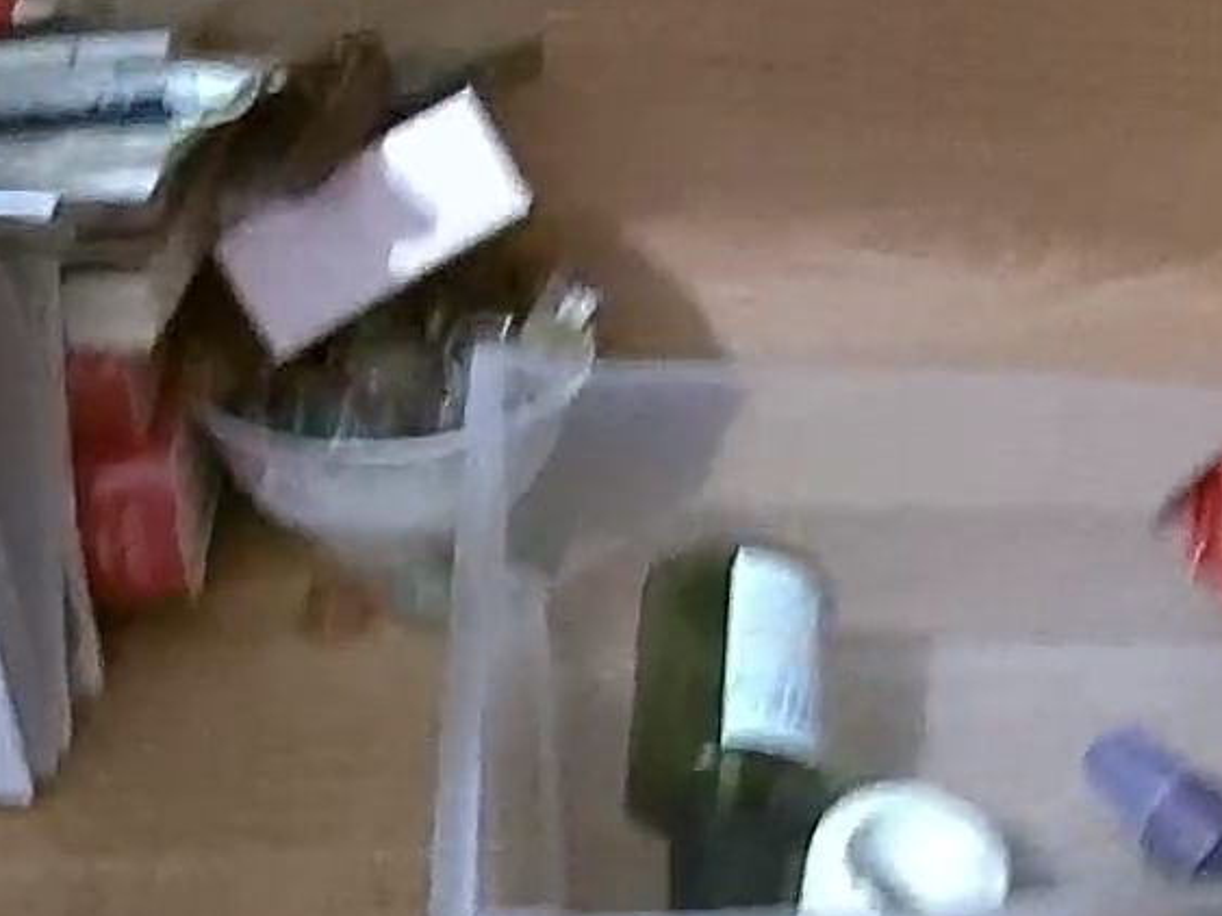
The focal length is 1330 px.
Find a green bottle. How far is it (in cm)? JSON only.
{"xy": [726, 745], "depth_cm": 23.9}
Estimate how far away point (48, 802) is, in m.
0.27
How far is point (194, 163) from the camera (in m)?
0.27
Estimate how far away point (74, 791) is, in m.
0.27
